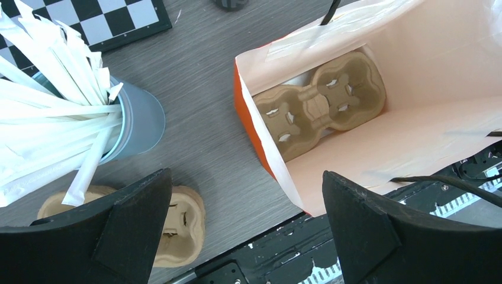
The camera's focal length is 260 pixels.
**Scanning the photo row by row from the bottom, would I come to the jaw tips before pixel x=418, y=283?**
No.

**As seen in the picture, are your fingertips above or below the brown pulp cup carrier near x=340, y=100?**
The fingertips appear below the brown pulp cup carrier near x=340, y=100 in the picture.

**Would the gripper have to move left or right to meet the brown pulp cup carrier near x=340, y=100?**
Right, as far as I can tell.

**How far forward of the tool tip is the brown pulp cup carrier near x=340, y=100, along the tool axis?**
That'd be 24.5 cm.

